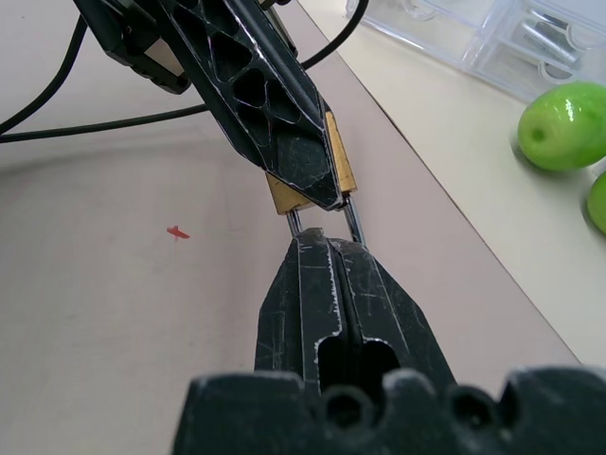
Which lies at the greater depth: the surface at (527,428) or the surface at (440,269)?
The surface at (440,269)

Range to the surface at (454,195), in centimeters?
30.7 cm

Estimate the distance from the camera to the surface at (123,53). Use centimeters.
10.8 cm

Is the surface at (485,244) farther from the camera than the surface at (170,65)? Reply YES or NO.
YES

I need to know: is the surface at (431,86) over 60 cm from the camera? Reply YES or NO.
NO

